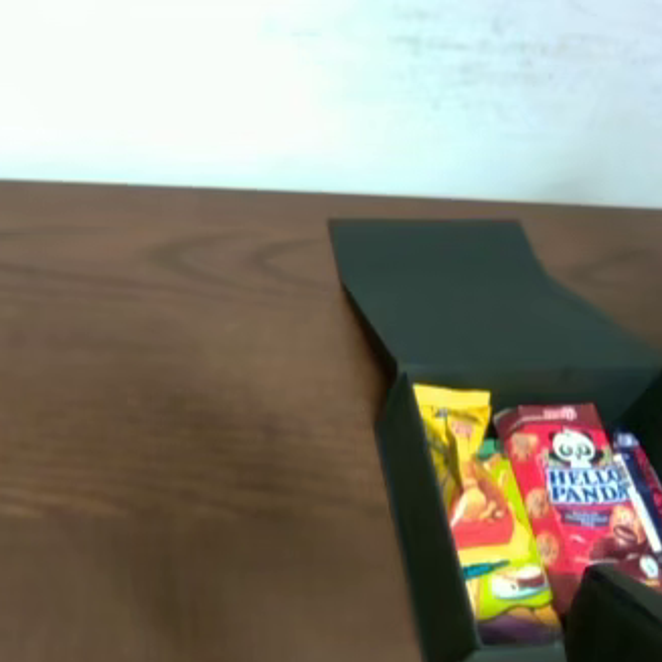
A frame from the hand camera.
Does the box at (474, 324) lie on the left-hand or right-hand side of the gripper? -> Right, that's it.
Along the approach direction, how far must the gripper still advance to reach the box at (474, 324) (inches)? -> 16 in from the fingertips.
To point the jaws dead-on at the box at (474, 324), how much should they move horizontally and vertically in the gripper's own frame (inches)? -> It's 6 in to the right and 5 in down.
